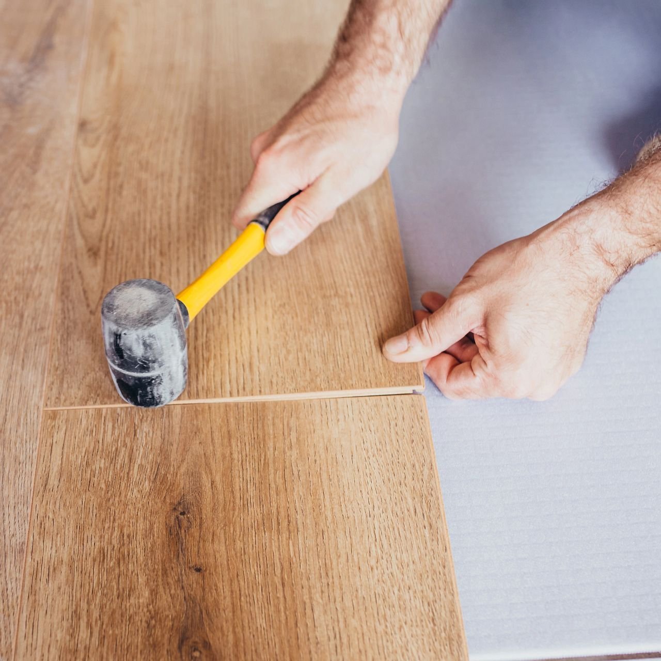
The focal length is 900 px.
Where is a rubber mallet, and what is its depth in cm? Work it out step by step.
Location: (167, 322)
Edges: (113, 381), (295, 193)
Size in the image = sqrt((295 - 113)^2 + (381 - 193)^2) = 262 px
Actual size: about 15.6 cm
Depth = focal length * actual size / size in the image = 900 * 15.6 / 262 = 53.6 cm
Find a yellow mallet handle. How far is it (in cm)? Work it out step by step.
Location: (229, 262)
Edges: (186, 309), (299, 191)
Size in the image = sqrt((299 - 186)^2 + (309 - 191)^2) = 163 px
Actual size: about 10.7 cm
Depth = focal length * actual size / size in the image = 900 * 10.7 / 163 = 59.1 cm
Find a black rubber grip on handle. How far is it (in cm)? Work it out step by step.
Location: (271, 213)
Edges: (257, 223), (299, 190)
Size in the image = sqrt((299 - 257)^2 + (223 - 190)^2) = 53 px
Actual size: about 3.7 cm
Depth = focal length * actual size / size in the image = 900 * 3.7 / 53 = 62.8 cm
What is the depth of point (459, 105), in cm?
84.8
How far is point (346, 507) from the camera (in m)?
0.56
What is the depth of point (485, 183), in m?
0.77
